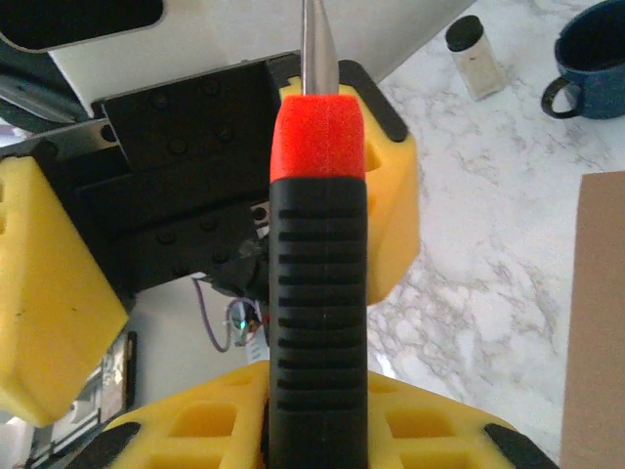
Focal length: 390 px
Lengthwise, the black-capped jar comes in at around 0.109 m.
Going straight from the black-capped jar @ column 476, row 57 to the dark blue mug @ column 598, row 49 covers 0.125 m.
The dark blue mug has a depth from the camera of 0.424 m.
